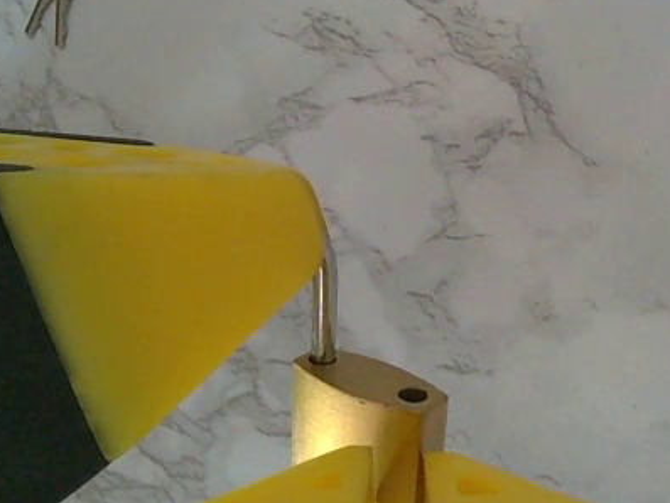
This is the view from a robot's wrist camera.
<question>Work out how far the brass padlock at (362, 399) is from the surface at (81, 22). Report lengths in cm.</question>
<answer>23.8 cm</answer>
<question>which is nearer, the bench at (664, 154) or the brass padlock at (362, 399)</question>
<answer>the brass padlock</answer>
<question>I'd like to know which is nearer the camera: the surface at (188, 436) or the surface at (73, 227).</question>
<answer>the surface at (73, 227)</answer>
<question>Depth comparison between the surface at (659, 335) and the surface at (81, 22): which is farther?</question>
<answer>the surface at (81, 22)</answer>
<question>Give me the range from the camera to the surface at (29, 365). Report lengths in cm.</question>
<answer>7.7 cm</answer>
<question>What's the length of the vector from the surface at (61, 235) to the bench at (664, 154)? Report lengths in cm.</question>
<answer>15.5 cm</answer>
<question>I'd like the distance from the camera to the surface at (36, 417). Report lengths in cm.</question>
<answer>7.8 cm</answer>
